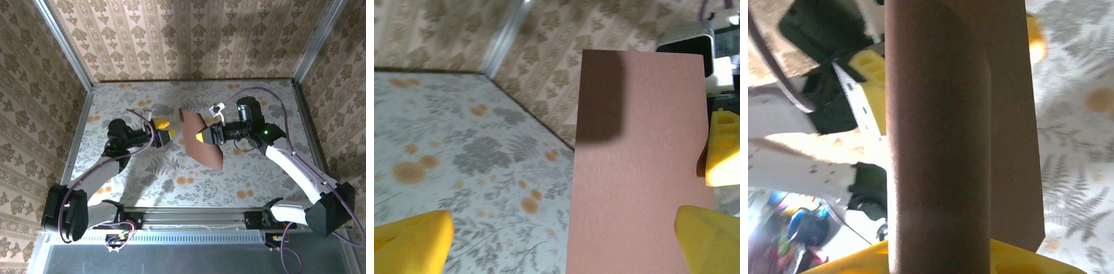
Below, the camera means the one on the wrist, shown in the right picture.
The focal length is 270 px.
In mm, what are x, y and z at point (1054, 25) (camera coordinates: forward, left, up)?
(512, -234, 210)

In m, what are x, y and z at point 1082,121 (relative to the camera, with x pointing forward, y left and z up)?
(0.382, -0.216, 0.023)

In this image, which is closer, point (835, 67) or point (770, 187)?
point (835, 67)

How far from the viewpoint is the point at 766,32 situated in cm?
56.4

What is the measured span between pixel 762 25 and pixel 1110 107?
643 mm

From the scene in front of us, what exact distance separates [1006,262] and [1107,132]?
1.155 feet

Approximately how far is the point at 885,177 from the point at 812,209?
1.472 ft

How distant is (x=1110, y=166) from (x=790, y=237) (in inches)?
29.55

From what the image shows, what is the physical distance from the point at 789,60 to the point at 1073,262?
2.137 ft

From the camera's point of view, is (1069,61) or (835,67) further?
(1069,61)

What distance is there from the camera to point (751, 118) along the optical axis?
0.32 metres

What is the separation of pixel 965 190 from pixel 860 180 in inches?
16.91

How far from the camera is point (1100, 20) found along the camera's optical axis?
0.44m

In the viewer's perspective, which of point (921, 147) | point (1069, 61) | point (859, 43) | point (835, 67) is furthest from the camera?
point (1069, 61)

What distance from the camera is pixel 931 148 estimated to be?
0.05m

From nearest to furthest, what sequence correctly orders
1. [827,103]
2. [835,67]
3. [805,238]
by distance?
1. [835,67]
2. [827,103]
3. [805,238]

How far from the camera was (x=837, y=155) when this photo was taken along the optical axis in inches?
31.89

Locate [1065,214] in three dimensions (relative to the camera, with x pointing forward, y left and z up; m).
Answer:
(0.338, -0.171, -0.099)

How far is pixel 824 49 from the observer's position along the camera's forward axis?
265mm

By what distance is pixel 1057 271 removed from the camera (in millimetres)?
64

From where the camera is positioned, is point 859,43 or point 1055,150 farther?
point 1055,150

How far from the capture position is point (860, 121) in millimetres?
182

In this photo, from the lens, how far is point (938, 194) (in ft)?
0.17
